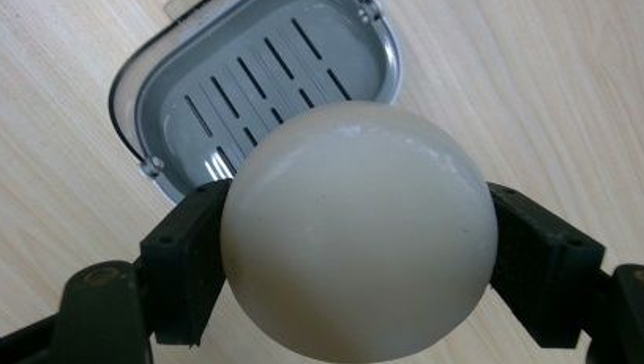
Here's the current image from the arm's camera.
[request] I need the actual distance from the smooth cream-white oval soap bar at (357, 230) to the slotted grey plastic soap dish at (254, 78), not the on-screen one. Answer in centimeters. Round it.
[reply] 13
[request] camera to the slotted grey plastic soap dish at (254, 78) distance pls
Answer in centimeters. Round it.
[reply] 18
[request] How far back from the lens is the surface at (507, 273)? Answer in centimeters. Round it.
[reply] 8
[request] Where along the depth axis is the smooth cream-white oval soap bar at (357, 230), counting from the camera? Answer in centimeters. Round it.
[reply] 7
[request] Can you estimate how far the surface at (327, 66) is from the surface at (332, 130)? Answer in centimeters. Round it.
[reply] 12
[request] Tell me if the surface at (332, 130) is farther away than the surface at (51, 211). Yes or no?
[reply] no
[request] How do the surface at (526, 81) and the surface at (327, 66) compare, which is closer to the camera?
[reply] surface at (327, 66)
